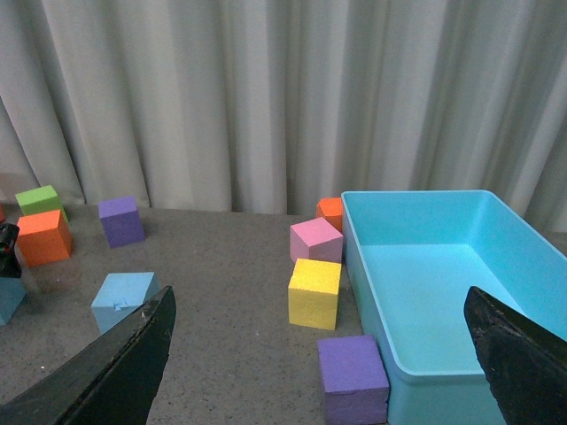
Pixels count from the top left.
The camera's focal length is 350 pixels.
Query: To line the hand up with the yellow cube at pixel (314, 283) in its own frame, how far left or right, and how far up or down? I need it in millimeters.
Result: It's 27 mm right and 212 mm down in the gripper's frame.
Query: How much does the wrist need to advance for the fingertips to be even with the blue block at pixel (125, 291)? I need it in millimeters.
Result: 240 mm in the pointing direction.
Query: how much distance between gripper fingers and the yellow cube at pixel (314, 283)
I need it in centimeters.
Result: It's 32.9 cm.
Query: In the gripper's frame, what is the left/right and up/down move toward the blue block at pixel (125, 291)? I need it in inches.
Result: Aligning the claw with the blue block at pixel (125, 291) in the gripper's own frame takes 7.8 in left and 8.5 in down.
